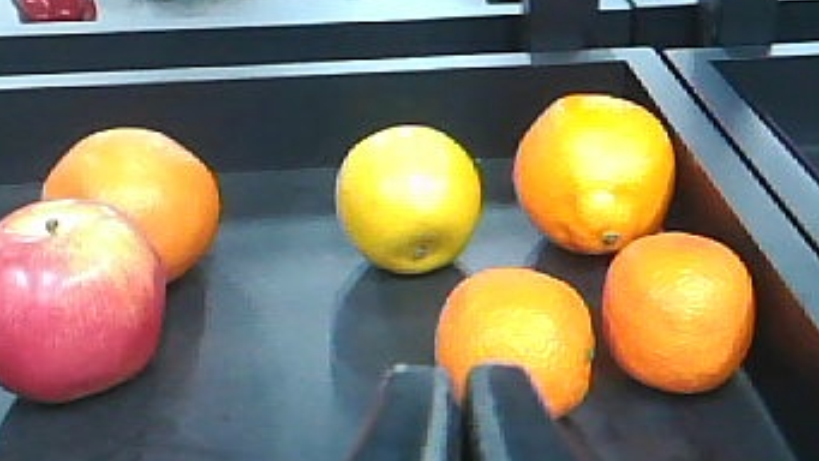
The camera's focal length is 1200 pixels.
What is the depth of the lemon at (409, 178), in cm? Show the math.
Real span ≈ 8.1 cm
Endpoints: (409, 126), (409, 272)
Span in pixels = 272 - 126 = 146 px
Distance from the camera = focal length · real span / span in pixels = 1200 · 8.1 / 146 = 66.6 cm
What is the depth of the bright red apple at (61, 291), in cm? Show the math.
Real span ≈ 9.5 cm
Endpoints: (61, 200), (61, 402)
Span in pixels = 402 - 200 = 202 px
Distance from the camera = focal length · real span / span in pixels = 1200 · 9.5 / 202 = 56.4 cm
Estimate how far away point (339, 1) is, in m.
1.133
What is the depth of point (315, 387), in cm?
58.2
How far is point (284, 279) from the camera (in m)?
0.677
